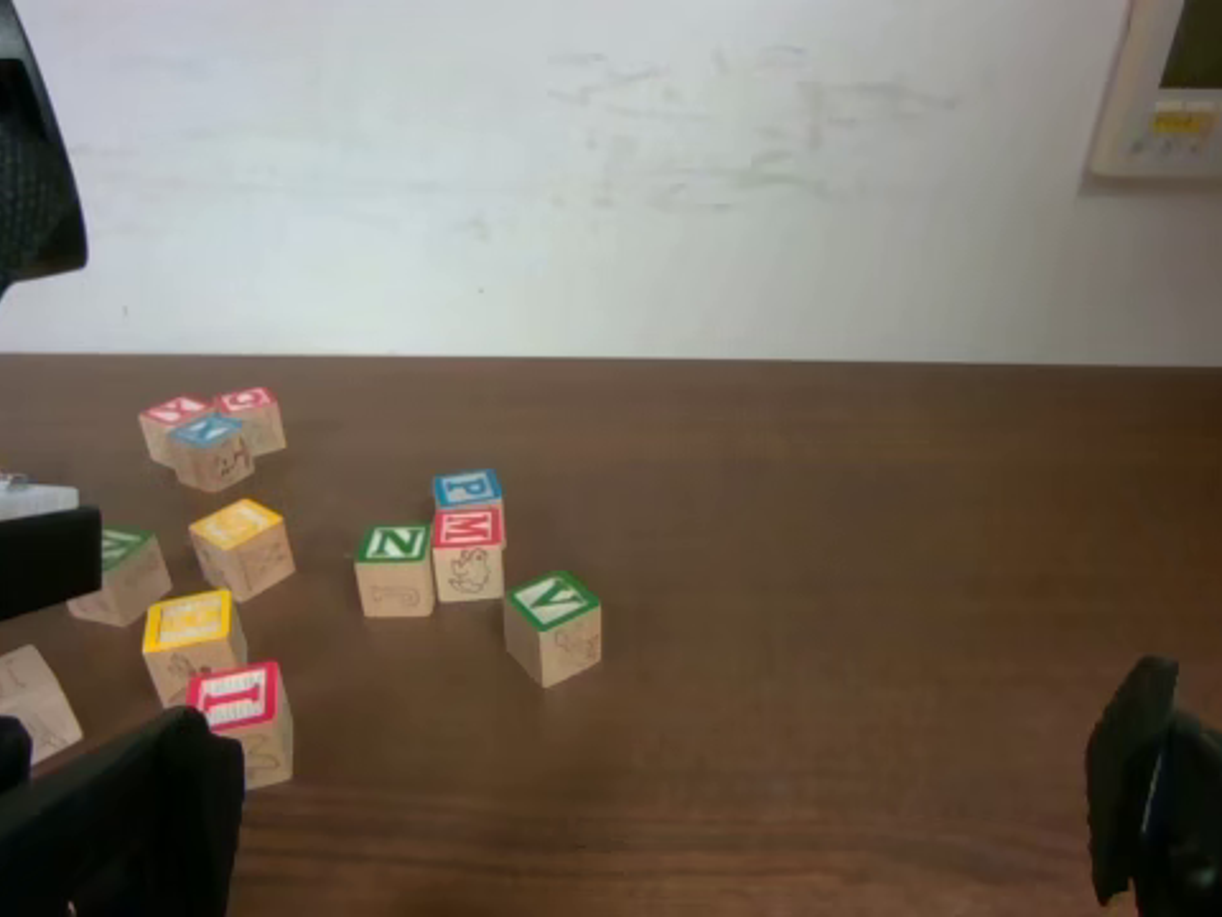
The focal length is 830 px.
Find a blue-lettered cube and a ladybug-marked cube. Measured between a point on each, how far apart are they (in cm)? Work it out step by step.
Blue-lettered cube: pixel (212, 459), depth: about 45.0 cm
Ladybug-marked cube: pixel (553, 610), depth: about 32.8 cm
Gap across the image: about 20.5 cm
Depth gap = 45.0 - 32.8 = 12.2 cm
Straight-line distance = sqrt(gap across the image^2 + depth gap^2) = sqrt(20.5^2 + 12.2^2) = 23.9 cm
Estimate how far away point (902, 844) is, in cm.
27.4
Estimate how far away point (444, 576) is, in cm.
37.1
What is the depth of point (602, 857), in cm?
26.7
